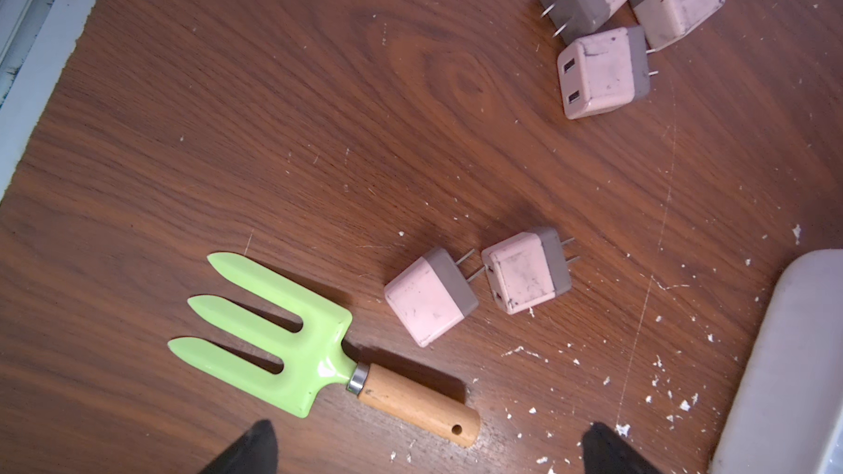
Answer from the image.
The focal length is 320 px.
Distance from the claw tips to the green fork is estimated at 0.11 metres.
